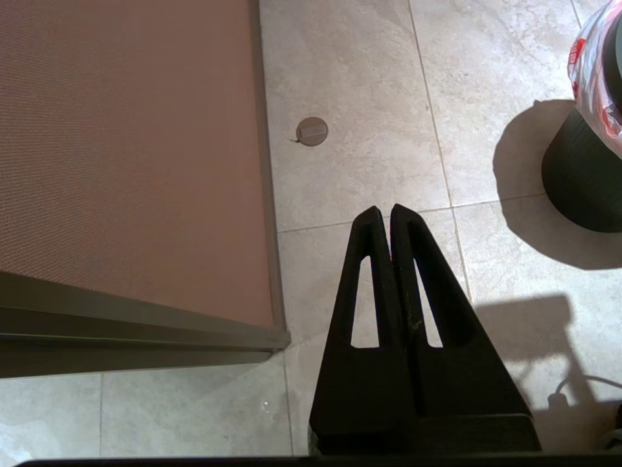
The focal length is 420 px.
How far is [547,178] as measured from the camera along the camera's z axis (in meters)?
0.673

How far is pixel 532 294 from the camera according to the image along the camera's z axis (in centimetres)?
63.8

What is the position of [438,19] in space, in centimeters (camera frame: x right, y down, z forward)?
(25.6, -43.0, 83.0)

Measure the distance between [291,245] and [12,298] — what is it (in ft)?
1.792

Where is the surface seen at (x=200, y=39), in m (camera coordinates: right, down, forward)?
(-0.123, -0.215, 0.484)

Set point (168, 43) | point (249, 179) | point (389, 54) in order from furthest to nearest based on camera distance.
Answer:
1. point (389, 54)
2. point (249, 179)
3. point (168, 43)

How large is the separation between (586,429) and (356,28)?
31.95 inches

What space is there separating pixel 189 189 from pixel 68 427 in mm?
523

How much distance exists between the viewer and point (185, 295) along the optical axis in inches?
13.36

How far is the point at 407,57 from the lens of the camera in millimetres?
814

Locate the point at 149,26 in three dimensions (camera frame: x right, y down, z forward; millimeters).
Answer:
(-130, -168, 355)

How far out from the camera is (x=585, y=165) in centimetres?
54.0

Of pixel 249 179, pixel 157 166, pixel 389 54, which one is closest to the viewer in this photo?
pixel 157 166

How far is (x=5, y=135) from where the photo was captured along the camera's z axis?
0.192 meters

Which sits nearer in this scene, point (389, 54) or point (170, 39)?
point (170, 39)

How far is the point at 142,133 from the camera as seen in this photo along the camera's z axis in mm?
312

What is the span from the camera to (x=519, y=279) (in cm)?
64.8

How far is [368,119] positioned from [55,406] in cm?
70.6

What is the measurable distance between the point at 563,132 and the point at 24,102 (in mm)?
644

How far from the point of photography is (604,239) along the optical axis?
0.643 m

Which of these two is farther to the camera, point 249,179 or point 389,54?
point 389,54

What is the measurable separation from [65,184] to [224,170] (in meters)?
0.276

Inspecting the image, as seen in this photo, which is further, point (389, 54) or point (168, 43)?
point (389, 54)
